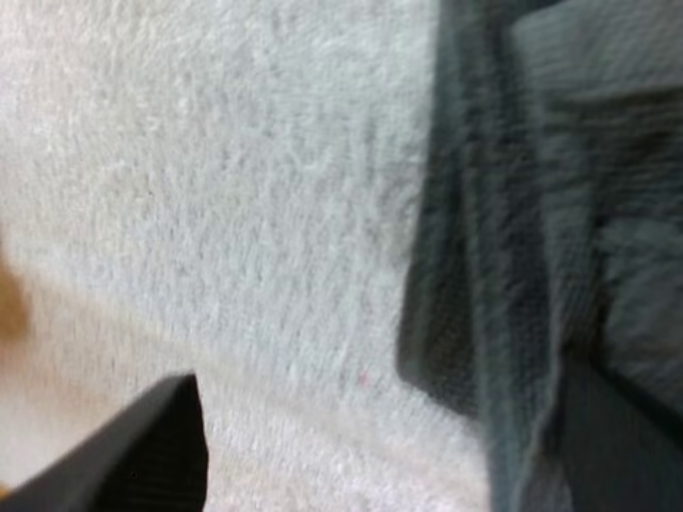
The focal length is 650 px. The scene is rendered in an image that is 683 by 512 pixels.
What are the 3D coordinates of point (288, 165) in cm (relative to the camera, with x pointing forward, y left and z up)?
(19.8, 1.9, 3.1)

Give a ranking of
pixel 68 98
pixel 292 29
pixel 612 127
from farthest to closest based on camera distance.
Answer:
pixel 68 98
pixel 292 29
pixel 612 127

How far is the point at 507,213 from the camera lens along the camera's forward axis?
0.431 feet

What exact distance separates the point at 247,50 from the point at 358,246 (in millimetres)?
67

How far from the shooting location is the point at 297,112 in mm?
191

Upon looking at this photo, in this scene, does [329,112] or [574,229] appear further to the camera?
[329,112]

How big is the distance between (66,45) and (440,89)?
16.7 cm

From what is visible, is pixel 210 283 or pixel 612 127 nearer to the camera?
pixel 612 127

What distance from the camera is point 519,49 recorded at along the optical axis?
0.412 ft

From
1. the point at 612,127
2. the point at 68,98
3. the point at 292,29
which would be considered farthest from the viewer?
the point at 68,98

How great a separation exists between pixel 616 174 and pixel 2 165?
0.870 ft

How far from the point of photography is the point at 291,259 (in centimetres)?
20.9

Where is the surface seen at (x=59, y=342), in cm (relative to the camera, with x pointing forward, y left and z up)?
(30.6, 13.5, -3.6)

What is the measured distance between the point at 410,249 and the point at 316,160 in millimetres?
52

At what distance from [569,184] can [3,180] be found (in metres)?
0.260

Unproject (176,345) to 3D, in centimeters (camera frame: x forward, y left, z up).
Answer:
(25.6, 6.8, -3.1)

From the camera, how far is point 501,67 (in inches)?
5.03

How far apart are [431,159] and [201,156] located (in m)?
0.098

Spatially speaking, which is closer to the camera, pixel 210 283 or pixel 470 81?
pixel 470 81

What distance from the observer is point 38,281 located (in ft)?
0.987

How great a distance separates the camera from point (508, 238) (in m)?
0.132

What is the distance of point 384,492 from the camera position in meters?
0.214

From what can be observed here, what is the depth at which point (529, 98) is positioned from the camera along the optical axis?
0.126 meters
